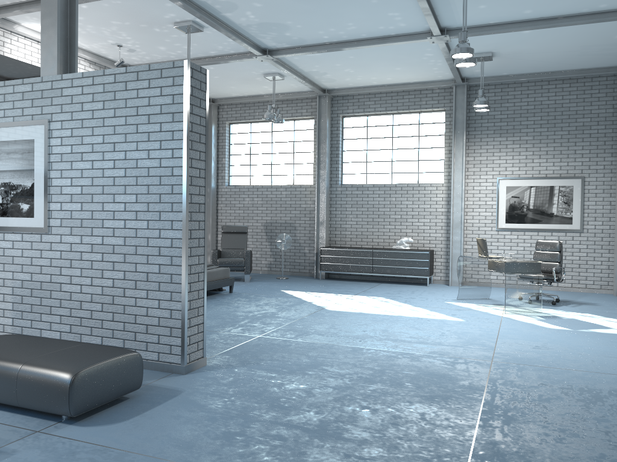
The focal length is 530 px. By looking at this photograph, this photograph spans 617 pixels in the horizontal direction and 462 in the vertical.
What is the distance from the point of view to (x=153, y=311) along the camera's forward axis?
14.3 feet

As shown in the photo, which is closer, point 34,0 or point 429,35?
point 34,0

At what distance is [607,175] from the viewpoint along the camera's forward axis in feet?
31.3

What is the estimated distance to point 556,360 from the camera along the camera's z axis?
4.90 metres

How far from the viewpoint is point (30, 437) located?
3.02 m

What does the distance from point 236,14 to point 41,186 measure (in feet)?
12.3

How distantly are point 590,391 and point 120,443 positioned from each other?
3.32m

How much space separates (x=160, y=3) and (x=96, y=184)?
3.41 metres

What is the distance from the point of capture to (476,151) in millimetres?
10379

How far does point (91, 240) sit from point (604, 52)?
323 inches

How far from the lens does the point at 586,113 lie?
31.7ft

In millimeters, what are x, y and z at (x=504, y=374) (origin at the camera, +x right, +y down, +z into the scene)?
(1614, 1186, 4411)

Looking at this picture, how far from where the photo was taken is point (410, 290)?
966 centimetres

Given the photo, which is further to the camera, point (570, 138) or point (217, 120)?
point (217, 120)

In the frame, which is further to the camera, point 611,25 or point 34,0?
point 611,25

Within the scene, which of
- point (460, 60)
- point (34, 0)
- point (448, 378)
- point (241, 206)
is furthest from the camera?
point (241, 206)

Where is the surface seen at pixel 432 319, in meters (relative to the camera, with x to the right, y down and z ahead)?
(1.59, 1.13, 6.85)

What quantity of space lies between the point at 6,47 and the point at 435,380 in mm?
7466

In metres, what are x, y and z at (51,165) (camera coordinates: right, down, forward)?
(-2.29, -0.59, 4.76)

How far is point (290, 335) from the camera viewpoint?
5.77m

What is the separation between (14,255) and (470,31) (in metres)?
6.39

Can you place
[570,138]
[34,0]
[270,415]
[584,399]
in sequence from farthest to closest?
[570,138]
[34,0]
[584,399]
[270,415]

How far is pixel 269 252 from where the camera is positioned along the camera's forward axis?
1208 centimetres
